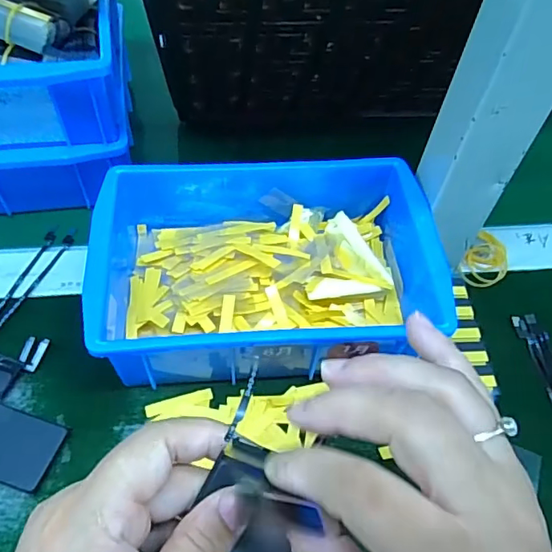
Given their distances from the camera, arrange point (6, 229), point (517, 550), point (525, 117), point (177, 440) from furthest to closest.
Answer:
1. point (6, 229)
2. point (525, 117)
3. point (177, 440)
4. point (517, 550)

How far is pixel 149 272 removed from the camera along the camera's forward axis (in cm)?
33.8

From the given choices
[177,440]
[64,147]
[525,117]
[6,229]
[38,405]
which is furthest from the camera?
[6,229]

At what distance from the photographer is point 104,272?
0.29m

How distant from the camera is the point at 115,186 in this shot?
0.32 meters

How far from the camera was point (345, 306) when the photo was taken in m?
0.34

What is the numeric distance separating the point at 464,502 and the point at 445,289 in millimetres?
161

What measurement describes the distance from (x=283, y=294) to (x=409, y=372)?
6.48 inches

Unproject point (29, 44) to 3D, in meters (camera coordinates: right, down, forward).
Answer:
(-0.154, -0.144, 0.322)

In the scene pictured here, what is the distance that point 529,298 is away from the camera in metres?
0.37

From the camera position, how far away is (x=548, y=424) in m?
0.32

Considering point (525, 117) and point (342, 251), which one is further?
point (342, 251)

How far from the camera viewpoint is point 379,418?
157 mm

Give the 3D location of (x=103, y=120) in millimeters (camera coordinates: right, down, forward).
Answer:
(-112, -101, 336)

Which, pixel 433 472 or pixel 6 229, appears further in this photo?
pixel 6 229

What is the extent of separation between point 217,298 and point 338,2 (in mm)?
180

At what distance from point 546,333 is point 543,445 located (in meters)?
0.08

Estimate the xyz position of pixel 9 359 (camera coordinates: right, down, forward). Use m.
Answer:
(-0.160, 0.050, 0.311)

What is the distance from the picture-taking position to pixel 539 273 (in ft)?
1.27

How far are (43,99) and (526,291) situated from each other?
0.35m

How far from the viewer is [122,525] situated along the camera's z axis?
161 millimetres

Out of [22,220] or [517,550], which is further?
[22,220]

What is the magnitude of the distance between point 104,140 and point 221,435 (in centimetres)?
23.6
